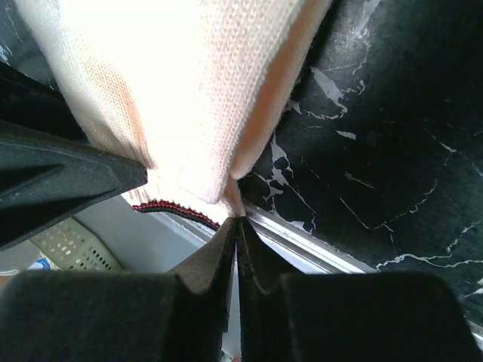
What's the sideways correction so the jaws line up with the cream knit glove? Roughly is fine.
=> Roughly 2 cm to the left.
